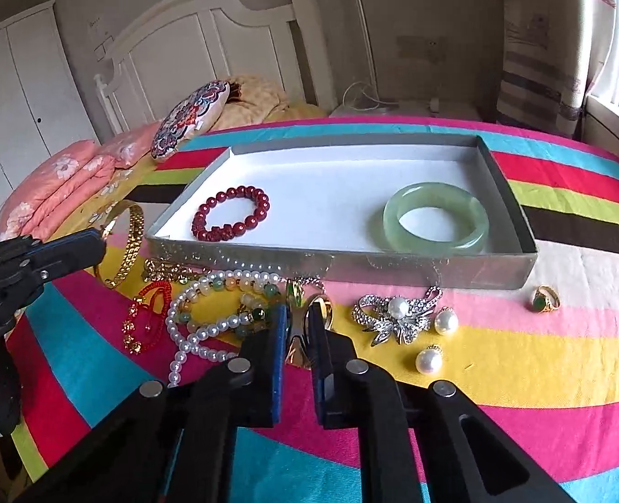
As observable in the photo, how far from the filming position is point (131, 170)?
1011mm

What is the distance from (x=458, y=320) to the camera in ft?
0.470

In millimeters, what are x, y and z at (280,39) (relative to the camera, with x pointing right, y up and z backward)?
(-97, 802, -840)

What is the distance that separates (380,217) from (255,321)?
0.123 metres

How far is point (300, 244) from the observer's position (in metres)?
0.212

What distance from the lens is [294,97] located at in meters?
1.016

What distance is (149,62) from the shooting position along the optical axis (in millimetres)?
1044

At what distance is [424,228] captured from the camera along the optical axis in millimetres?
196

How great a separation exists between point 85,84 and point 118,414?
2433 millimetres

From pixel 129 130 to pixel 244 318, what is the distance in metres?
1.918

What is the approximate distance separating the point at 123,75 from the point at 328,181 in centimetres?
169.8

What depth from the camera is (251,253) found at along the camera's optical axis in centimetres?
18.0

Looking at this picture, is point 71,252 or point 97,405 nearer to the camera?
point 71,252

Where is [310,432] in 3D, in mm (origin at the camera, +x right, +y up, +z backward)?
(2, -88, -117)

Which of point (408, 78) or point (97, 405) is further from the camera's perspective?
point (408, 78)

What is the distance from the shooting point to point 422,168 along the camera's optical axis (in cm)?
25.6

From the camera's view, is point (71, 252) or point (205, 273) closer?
point (71, 252)

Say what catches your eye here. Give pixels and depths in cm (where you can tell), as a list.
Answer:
- grey tray [338, 263]: 16.6 cm
- green-stone ring [546, 300]
- red cord bracelet [147, 316]
- pearl necklace [211, 329]
- red bead bracelet [231, 212]
- silver brooch [398, 318]: 14.3 cm
